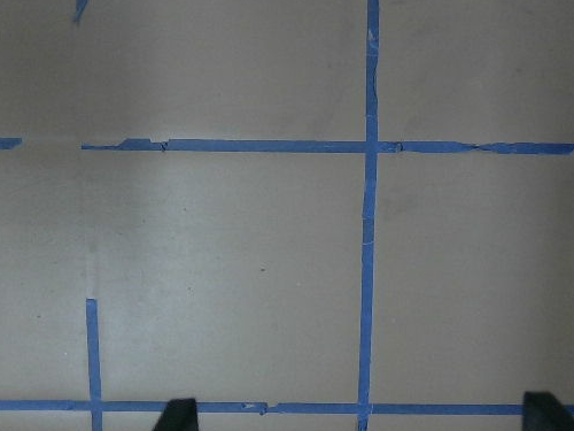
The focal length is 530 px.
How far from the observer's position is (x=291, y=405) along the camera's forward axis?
495 mm

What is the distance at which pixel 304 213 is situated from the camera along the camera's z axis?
18.55 inches

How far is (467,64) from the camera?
1.469 ft

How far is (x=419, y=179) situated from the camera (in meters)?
0.462

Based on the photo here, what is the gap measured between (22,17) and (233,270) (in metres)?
0.279

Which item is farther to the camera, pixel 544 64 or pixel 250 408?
pixel 250 408

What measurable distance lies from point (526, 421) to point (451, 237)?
0.342 m

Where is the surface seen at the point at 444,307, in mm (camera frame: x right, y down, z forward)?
(143, 83, 476)

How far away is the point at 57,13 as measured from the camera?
46.0 centimetres

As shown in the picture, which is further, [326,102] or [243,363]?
[243,363]

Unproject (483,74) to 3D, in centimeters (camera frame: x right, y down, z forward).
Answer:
(16.8, -12.1, 44.8)

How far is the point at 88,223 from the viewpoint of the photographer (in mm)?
482

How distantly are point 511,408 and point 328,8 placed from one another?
395mm

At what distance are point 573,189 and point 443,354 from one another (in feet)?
0.614

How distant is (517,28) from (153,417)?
474 mm

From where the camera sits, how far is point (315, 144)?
46.3 cm

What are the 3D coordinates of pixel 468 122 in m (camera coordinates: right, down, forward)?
(0.157, -0.080, 0.454)

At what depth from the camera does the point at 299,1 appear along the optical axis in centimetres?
44.8

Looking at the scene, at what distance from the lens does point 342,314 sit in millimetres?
481

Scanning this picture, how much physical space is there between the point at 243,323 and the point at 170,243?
0.098 meters

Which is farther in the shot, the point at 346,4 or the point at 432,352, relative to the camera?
the point at 432,352
